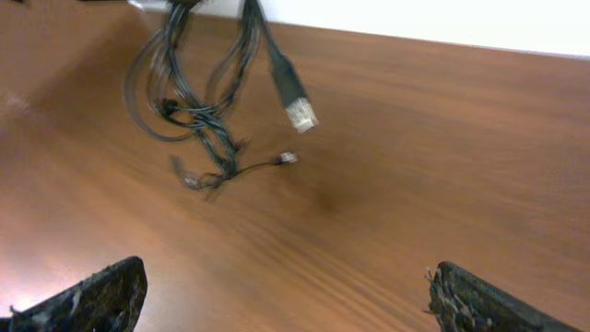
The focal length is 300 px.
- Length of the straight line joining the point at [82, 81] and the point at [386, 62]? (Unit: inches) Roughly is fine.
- 29 inches.
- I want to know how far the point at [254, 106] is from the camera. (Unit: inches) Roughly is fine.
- 20 inches.
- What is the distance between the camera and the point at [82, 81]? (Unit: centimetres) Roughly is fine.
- 75 centimetres.
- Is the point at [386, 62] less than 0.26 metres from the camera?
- No.
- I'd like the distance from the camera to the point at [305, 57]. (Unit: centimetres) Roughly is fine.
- 55 centimetres.
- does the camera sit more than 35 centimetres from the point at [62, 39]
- Yes.
